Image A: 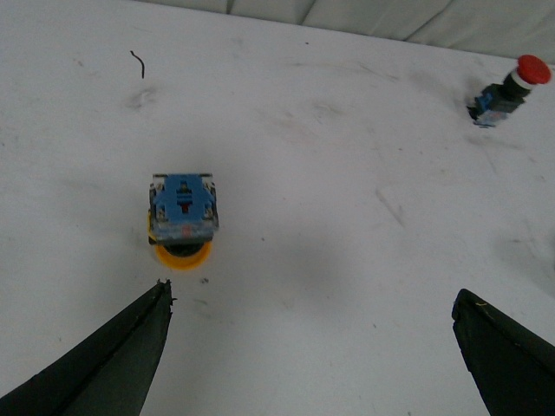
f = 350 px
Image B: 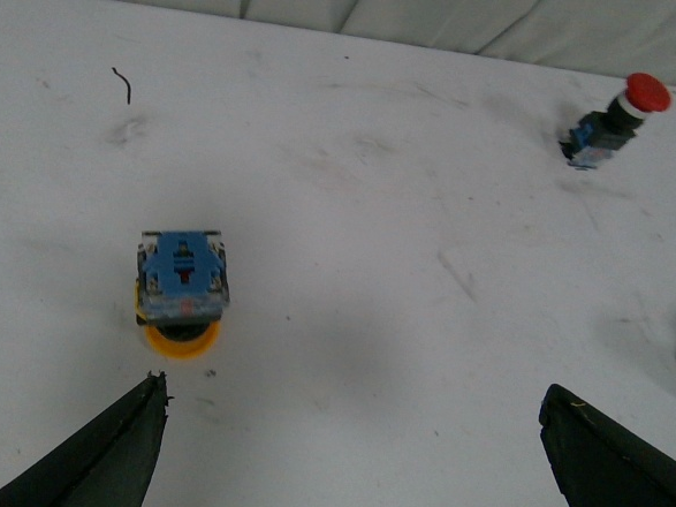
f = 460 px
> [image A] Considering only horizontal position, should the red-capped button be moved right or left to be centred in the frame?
Left
